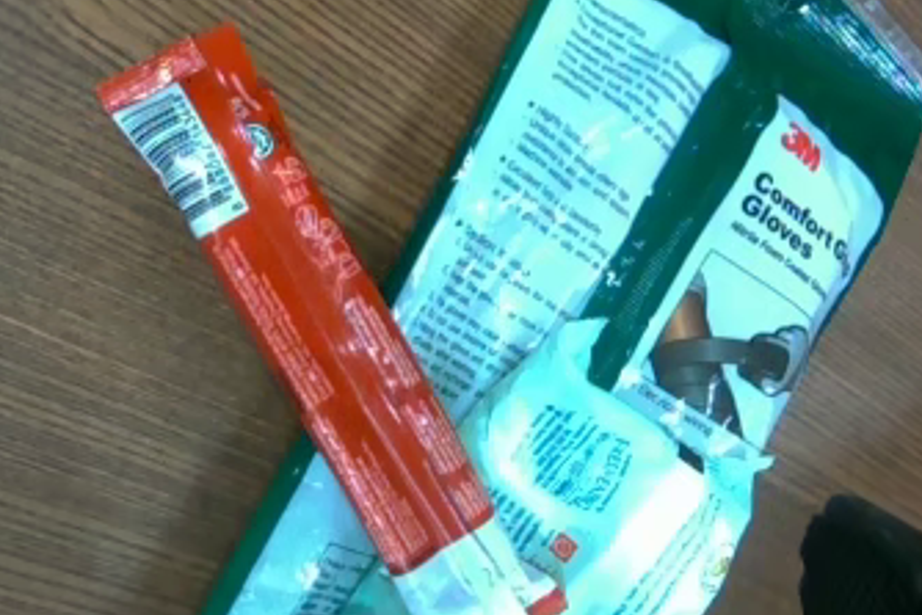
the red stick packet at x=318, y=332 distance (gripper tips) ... 9.7 cm
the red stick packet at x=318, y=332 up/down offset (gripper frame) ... down by 3.1 cm
